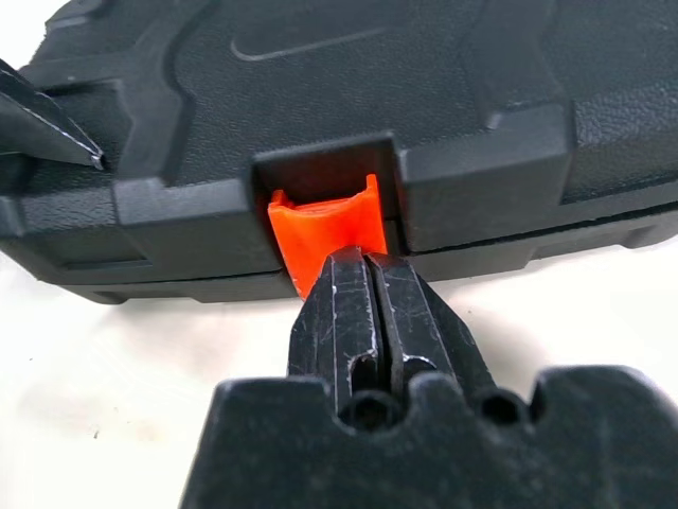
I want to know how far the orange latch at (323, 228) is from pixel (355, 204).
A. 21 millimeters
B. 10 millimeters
B. 10 millimeters
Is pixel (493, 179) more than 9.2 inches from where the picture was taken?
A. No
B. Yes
A. No
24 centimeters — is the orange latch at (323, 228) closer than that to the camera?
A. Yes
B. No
A. Yes
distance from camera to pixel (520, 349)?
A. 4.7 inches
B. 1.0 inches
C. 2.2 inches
A. 4.7 inches
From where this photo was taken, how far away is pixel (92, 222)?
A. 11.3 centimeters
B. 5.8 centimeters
A. 11.3 centimeters
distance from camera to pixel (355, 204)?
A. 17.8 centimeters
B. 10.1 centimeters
B. 10.1 centimeters
